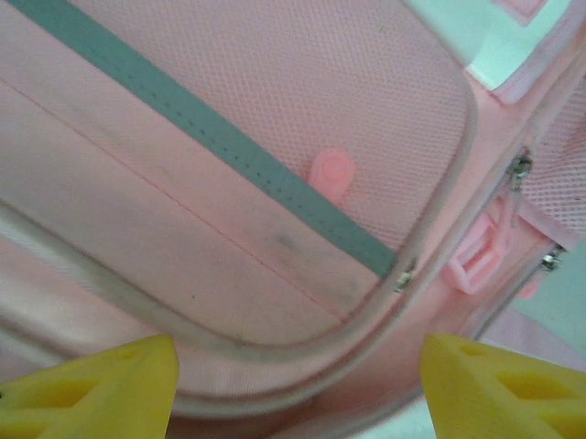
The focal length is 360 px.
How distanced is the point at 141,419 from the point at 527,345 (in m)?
0.223

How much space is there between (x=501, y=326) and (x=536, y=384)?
16.2cm

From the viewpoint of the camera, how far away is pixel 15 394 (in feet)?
0.212

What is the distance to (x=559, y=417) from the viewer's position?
0.058 meters

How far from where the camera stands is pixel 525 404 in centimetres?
6.0

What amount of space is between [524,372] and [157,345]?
80 mm

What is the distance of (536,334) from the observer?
0.214m

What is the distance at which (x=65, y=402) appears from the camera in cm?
7.2

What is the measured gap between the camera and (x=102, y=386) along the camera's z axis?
0.221 ft

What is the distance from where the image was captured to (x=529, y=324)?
0.702ft

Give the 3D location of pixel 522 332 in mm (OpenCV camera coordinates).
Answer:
(137, 68, 213)

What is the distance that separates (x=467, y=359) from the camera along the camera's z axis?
74 mm

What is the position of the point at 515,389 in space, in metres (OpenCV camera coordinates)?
(0.045, 0.035, 0.072)

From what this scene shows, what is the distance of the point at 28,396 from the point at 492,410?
83mm
